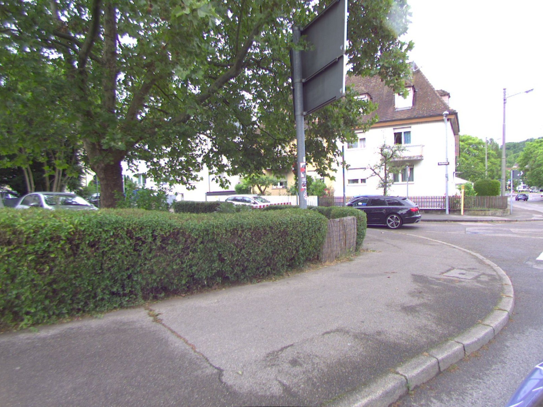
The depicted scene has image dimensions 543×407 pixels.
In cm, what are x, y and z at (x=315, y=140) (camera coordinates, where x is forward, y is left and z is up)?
(987, -129, 179)

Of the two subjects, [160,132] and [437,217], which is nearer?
[160,132]

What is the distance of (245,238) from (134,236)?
1.57 meters

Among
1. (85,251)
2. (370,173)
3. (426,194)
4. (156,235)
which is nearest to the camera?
(85,251)

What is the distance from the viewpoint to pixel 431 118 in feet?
81.2

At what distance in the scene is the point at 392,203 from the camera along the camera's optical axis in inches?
600

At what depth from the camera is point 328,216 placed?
695 centimetres

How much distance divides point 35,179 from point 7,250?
810 inches

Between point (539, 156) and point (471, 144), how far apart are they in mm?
13786

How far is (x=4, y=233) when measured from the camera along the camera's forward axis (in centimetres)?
321

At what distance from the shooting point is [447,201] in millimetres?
21118

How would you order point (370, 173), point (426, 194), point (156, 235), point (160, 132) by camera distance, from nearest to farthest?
point (156, 235) → point (160, 132) → point (370, 173) → point (426, 194)

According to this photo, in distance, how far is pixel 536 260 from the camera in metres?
7.80

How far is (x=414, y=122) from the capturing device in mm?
25337

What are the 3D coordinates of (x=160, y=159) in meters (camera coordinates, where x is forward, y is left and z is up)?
(15.49, 5.09, 1.95)

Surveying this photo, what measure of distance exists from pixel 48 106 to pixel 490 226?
55.5ft

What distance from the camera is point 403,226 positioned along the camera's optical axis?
620 inches

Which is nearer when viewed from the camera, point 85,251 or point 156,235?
point 85,251

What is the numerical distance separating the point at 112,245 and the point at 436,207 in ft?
83.3

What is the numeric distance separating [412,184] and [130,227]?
25169mm

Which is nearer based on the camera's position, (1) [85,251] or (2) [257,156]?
(1) [85,251]

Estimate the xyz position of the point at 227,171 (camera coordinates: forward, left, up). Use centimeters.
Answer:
(1165, 150, 106)

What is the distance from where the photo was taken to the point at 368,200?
15.8 metres
